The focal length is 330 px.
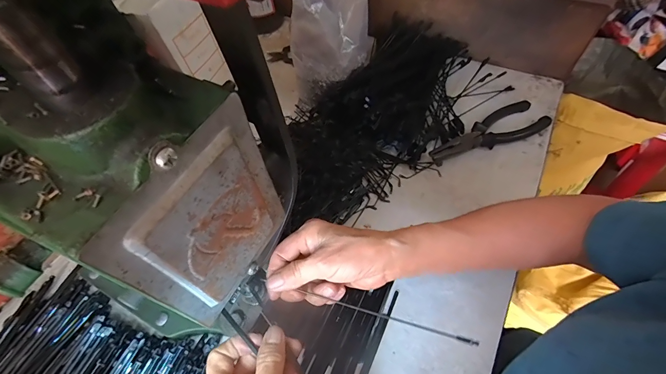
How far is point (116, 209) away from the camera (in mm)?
119

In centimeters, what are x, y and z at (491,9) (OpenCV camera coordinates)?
(23.4, -26.2, 48.4)

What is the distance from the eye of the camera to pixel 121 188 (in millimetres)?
123

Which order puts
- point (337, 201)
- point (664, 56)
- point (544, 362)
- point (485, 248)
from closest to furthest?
point (544, 362) < point (485, 248) < point (337, 201) < point (664, 56)

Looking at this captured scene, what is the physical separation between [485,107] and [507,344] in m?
0.33

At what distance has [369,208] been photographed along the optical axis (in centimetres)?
41.2

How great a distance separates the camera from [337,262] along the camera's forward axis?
0.883 feet

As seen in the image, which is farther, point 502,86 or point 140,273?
point 502,86

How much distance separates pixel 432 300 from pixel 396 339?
0.06 m

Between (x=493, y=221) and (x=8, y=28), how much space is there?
32.2 cm

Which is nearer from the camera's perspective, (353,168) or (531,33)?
(353,168)

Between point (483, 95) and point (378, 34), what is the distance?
0.22 metres

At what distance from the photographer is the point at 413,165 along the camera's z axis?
44.1 cm

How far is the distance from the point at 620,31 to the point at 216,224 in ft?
3.21

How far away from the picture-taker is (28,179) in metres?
0.13

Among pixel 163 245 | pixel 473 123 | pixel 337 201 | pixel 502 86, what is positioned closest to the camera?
pixel 163 245

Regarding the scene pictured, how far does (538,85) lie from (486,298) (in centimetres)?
35.8

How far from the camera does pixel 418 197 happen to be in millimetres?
418

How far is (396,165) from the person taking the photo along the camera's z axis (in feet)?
1.46

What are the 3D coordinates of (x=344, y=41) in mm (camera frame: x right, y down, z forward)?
(15, -198, 447)

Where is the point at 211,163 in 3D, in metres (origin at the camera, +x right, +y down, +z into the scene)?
(-0.054, -0.010, 0.147)

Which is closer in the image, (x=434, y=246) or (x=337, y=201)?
(x=434, y=246)

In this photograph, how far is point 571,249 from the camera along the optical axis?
30.4cm
